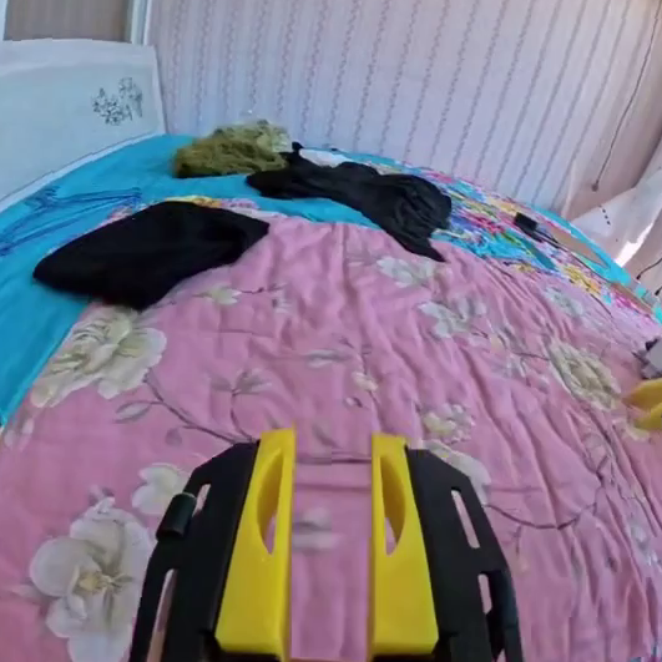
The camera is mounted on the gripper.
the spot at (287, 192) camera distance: 32.7in.
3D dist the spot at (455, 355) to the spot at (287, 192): 23.5in.
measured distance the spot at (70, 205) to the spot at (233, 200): 16.2in.
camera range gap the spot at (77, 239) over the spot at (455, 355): 2.7in.
